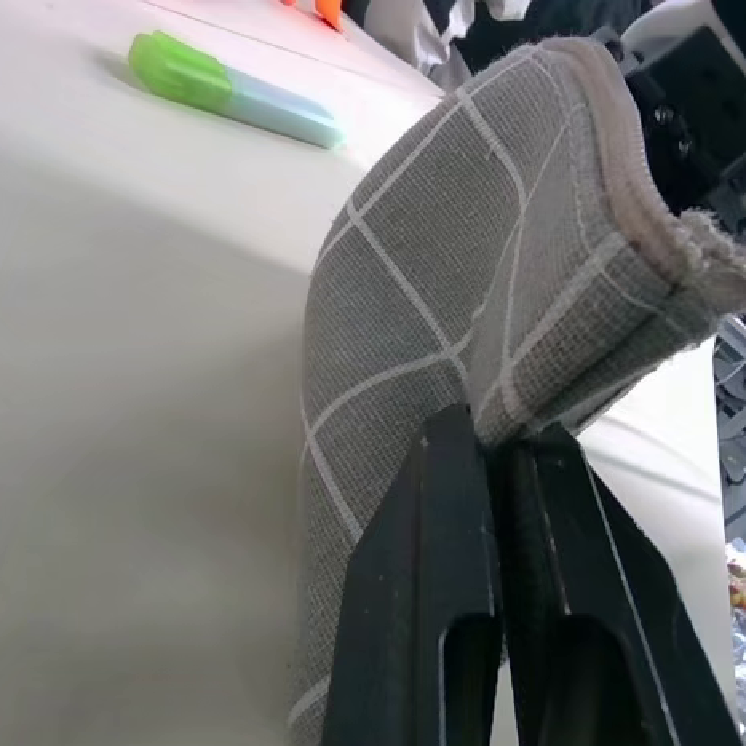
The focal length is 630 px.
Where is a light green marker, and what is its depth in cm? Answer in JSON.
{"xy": [174, 71], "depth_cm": 26.0}
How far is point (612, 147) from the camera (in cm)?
7.4
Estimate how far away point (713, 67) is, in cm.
17.7
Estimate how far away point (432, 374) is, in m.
0.113
